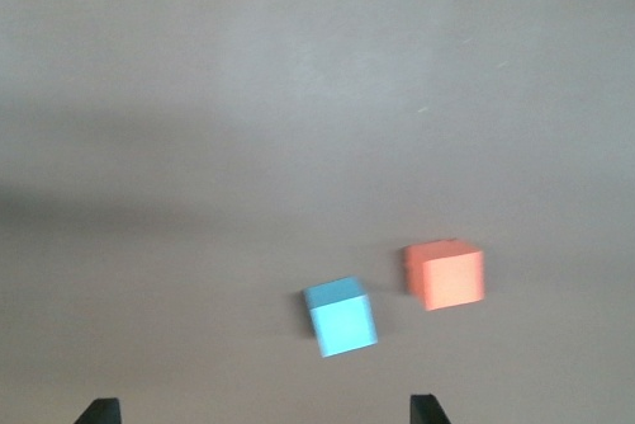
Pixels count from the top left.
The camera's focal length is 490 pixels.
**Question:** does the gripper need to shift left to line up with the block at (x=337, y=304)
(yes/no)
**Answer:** No

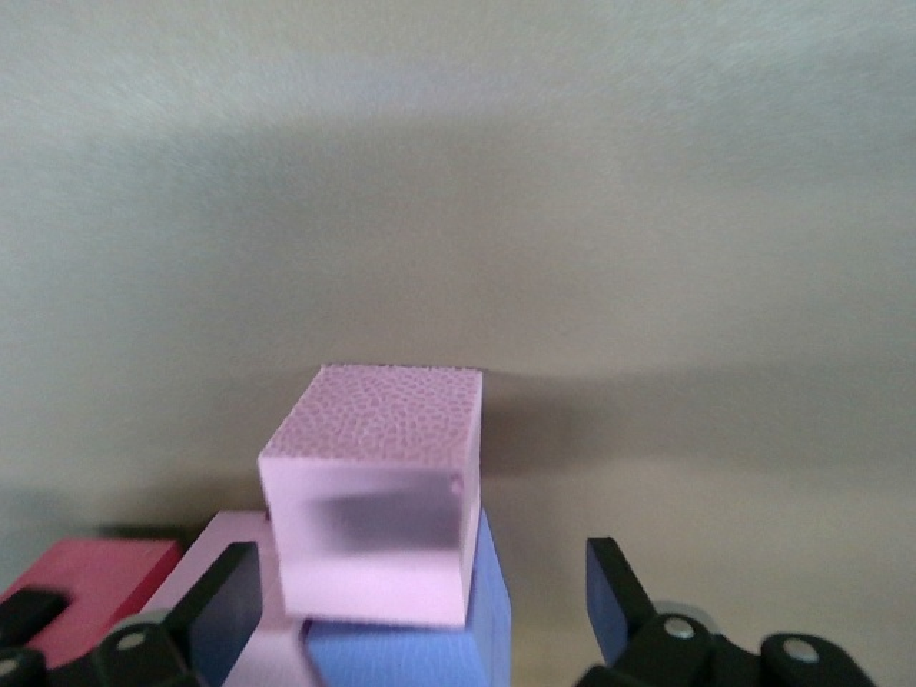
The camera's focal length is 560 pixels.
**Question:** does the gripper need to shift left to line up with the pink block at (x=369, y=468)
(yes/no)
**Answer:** Yes

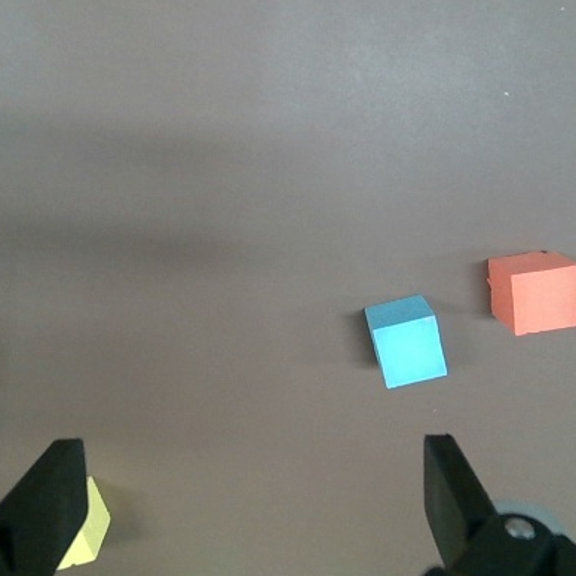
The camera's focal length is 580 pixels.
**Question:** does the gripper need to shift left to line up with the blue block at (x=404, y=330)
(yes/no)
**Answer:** No

